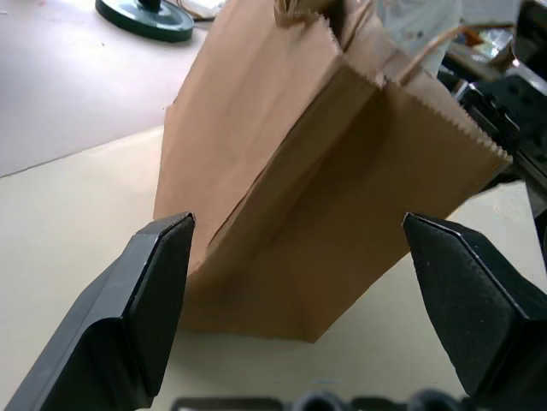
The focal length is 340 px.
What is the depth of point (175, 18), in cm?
42.1
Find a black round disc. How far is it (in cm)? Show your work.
Pixel: (169, 23)
Opposite edges: (106, 19), (192, 22)
Apparent span = sqrt((192 - 106)^2 + (22 - 19)^2) = 86 px
Actual span ≈ 10.6 cm
Distance = focal length * actual span / apparent span = 340 * 10.6 / 86 = 41.9 cm
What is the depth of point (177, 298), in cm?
8.3
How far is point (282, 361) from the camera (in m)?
0.18
